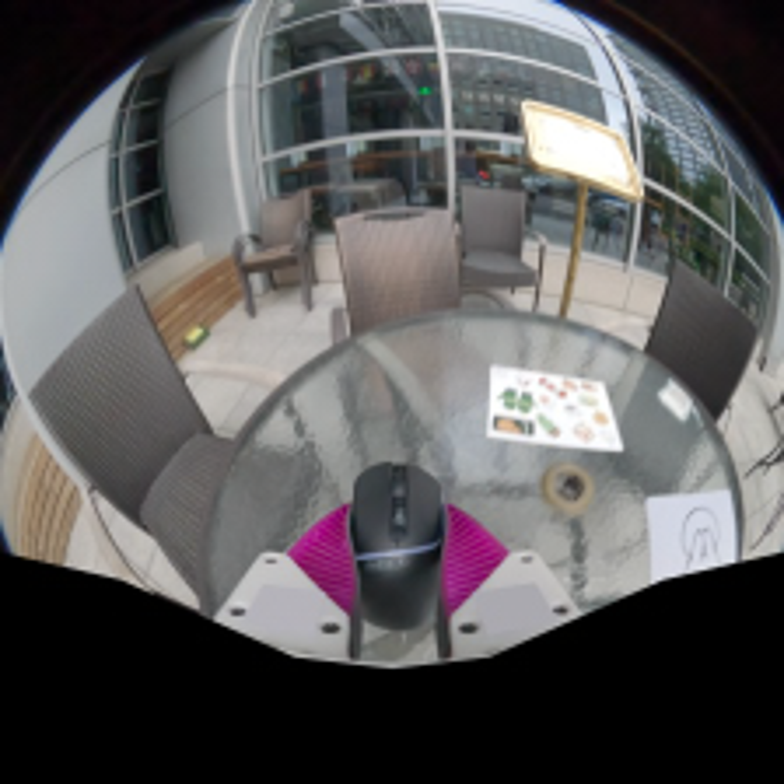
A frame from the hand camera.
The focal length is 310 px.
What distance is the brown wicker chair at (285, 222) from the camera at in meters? 2.347 metres
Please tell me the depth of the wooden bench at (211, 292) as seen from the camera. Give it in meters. 2.371 metres
